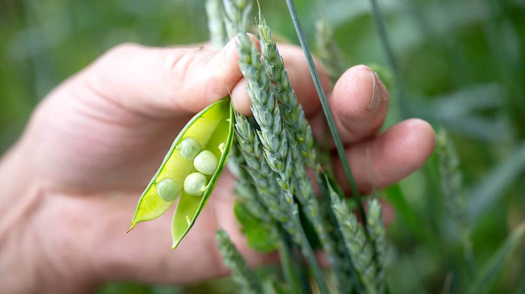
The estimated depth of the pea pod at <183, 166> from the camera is 0.200m.
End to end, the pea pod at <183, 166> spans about 0.055m.
